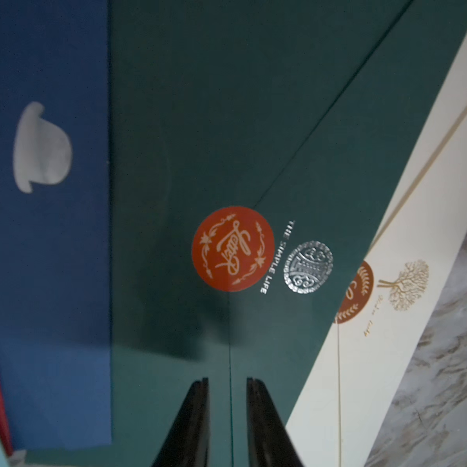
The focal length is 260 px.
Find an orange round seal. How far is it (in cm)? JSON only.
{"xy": [232, 242], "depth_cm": 10.0}
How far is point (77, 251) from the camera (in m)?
0.09
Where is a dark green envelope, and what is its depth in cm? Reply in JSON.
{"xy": [272, 105], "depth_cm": 8.8}
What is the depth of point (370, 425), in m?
0.16
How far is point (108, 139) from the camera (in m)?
0.08
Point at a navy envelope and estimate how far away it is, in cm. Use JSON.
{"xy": [21, 56], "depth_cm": 7.0}
